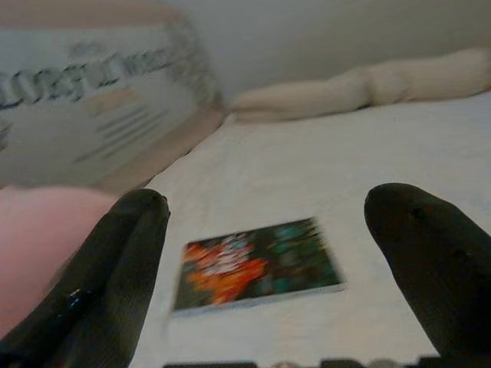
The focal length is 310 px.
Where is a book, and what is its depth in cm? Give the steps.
Location: (257, 264)
Edge pixels: (179, 276), (327, 250)
Size in the image = sqrt((327 - 179)^2 + (276 - 250)^2) = 150 px
Actual size ≈ 20.0 cm
Distance = focal length * actual size / size in the image = 310 * 20.0 / 150 = 41.3 cm
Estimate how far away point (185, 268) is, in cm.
43.2
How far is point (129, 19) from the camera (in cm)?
91.4
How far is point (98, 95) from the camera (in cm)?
74.8
